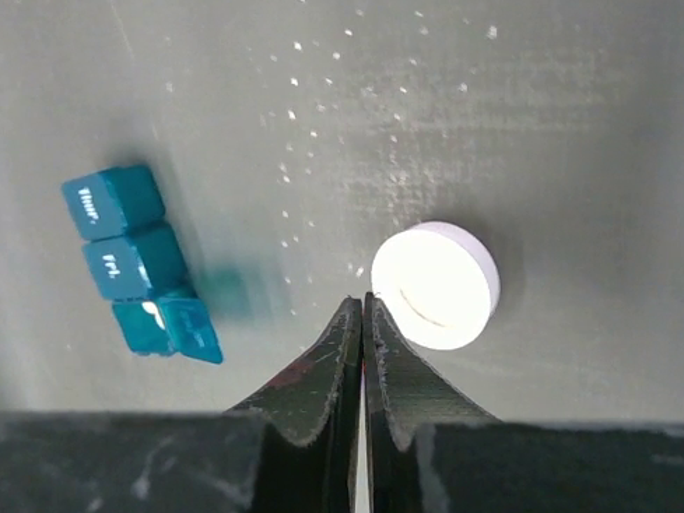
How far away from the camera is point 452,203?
16.8cm

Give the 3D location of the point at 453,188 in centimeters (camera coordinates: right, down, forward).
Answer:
(3.4, -2.1, 16.5)

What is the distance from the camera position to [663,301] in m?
0.141

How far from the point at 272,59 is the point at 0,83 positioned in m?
0.198

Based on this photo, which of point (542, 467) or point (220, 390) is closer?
point (542, 467)

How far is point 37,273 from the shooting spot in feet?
1.176

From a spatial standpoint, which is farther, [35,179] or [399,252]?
[35,179]

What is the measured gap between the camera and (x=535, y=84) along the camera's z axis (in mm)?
141

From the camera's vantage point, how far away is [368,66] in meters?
0.168

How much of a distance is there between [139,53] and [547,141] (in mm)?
171

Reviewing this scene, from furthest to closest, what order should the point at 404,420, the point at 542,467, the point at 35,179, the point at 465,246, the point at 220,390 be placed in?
1. the point at 35,179
2. the point at 220,390
3. the point at 465,246
4. the point at 404,420
5. the point at 542,467

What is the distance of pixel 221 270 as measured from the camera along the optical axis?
24.7 cm

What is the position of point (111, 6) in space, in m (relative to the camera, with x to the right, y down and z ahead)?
(-0.096, -0.104, 0.228)

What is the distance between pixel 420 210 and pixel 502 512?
14.9 cm

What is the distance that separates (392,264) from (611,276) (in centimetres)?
6.4

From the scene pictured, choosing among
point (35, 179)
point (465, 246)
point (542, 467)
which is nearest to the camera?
point (542, 467)

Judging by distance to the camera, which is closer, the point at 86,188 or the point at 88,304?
the point at 86,188

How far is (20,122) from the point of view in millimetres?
305

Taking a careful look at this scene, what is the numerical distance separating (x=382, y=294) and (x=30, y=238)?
26.7cm

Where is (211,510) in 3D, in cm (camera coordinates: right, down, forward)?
(-0.7, 1.4, 3.1)

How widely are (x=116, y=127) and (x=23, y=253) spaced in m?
0.156

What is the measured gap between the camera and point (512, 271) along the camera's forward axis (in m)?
0.164

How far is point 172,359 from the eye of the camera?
299mm
